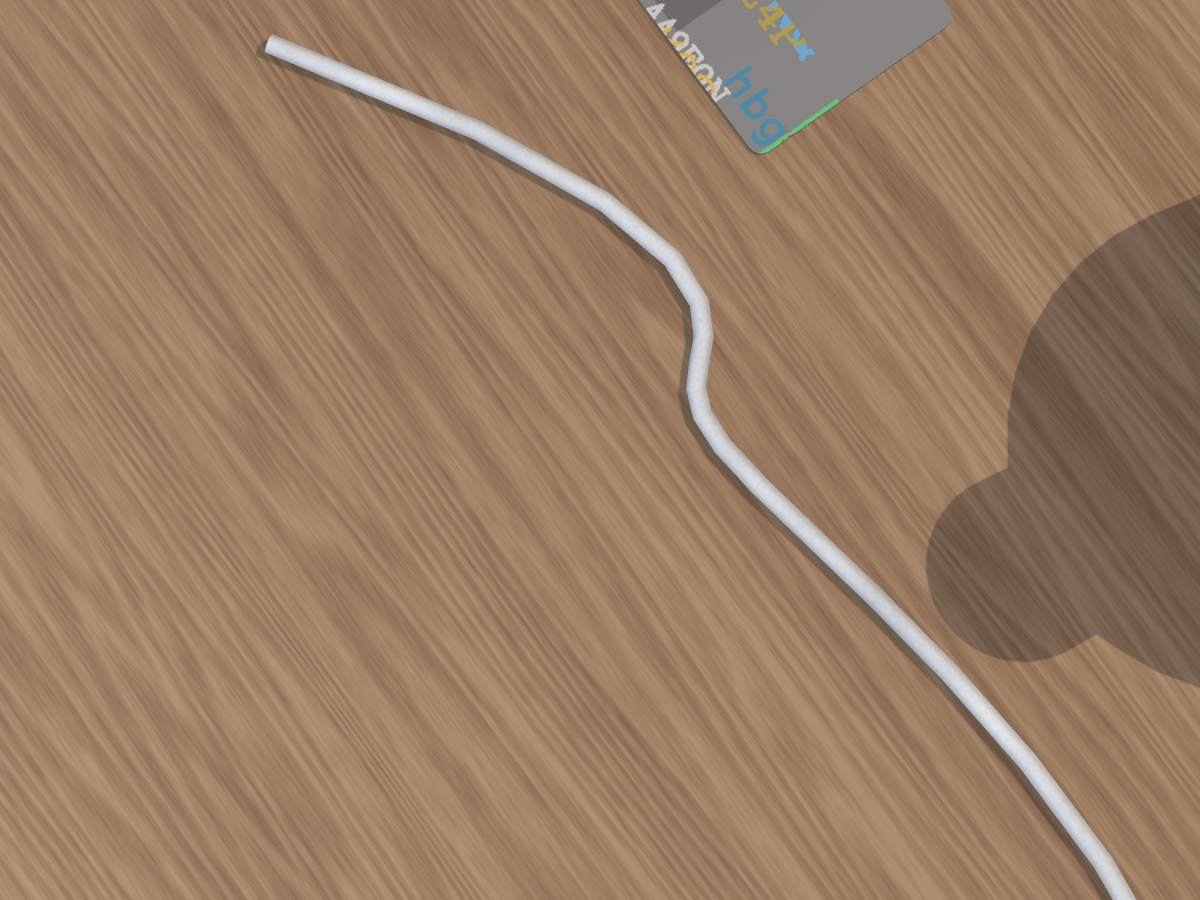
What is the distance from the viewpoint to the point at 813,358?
68.5 centimetres

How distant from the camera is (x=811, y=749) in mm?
672

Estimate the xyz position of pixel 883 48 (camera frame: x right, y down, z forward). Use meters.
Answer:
(0.062, -0.088, 0.695)

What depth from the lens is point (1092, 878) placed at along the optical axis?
66.8cm

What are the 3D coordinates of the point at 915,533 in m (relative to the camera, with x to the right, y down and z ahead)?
(0.067, 0.018, 0.680)

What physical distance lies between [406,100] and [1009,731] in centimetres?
18.7

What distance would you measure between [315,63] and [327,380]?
69mm

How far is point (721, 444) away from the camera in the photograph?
2.224ft

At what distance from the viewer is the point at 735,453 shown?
2.224ft

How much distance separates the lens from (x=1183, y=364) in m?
0.685

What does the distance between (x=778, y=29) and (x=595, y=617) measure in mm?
135

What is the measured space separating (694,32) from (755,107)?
0.070ft

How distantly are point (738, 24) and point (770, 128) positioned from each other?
0.080 ft

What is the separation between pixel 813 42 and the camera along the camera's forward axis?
696mm

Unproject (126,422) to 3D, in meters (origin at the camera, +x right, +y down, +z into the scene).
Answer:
(-0.101, -0.006, 0.683)

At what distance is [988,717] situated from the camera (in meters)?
0.669

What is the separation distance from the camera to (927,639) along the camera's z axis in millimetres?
672

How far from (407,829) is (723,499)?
0.318 feet
